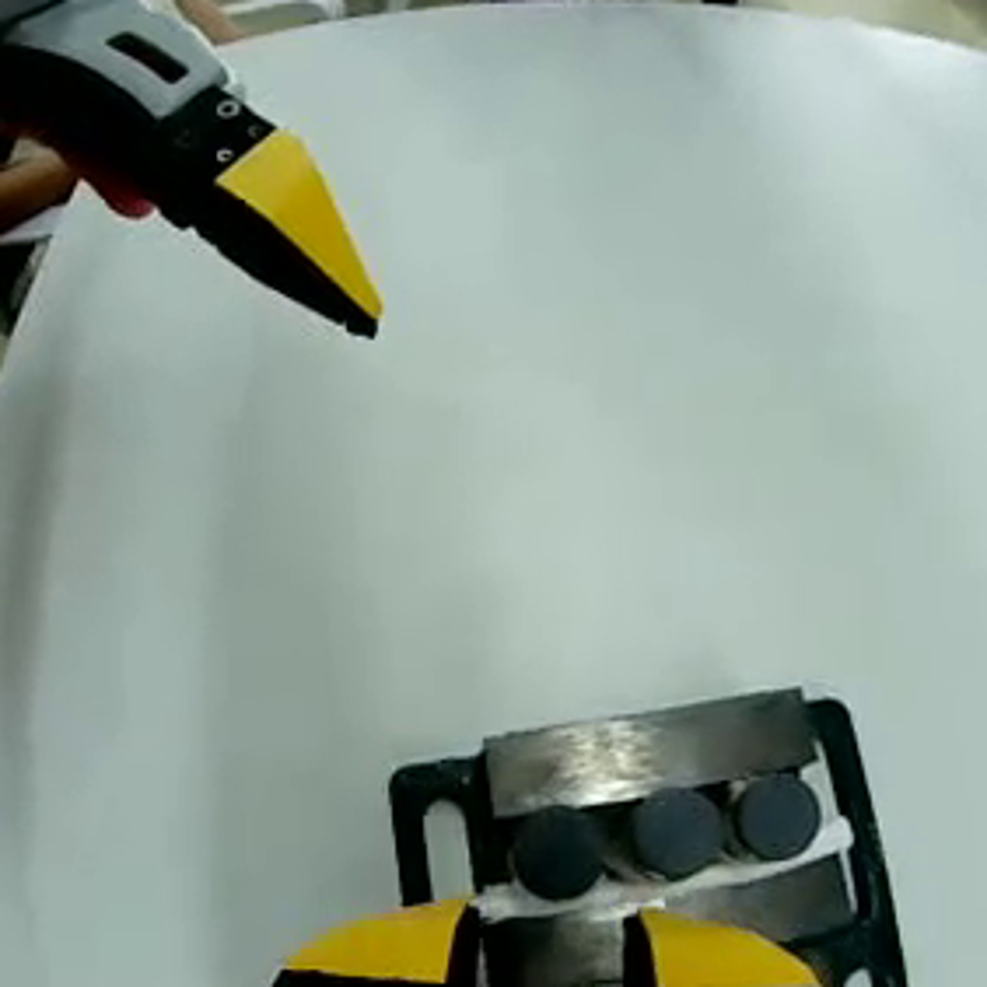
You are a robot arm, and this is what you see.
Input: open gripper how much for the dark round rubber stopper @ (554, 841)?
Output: About 0.018 meters across.
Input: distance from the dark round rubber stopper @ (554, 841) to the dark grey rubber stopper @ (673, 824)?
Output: About 0.024 meters apart.
